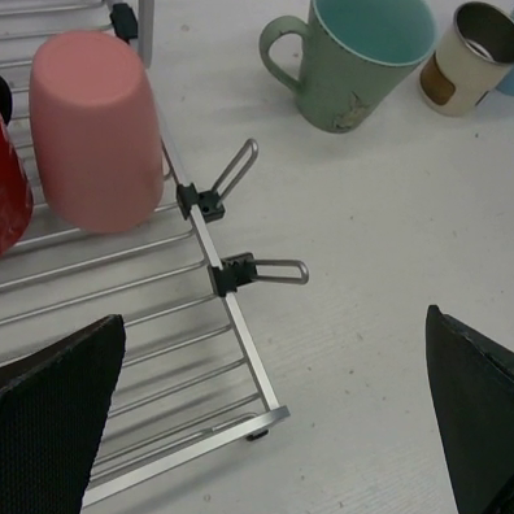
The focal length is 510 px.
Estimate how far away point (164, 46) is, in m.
0.458
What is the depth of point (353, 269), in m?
0.421
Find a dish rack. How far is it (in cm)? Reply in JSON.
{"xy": [194, 392], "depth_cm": 34.9}
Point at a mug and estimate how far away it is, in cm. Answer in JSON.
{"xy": [366, 34], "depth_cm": 44.9}
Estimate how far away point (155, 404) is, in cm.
33.9
